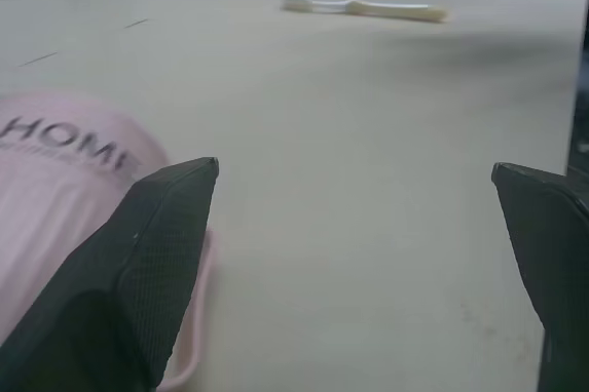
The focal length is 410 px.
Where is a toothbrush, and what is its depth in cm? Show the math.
Position in the image: (300, 2)
Endpoints: (283, 1), (446, 13)
Span in pixels = sqrt((446 - 283)**2 + (13 - 1)**2) = 163 px
Actual span ~ 18.1 cm
Distance = focal length * actual span / span in pixels = 410 * 18.1 / 163 = 45.5 cm
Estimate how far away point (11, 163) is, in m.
0.137
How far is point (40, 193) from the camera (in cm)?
13.3
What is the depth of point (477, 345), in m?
0.174
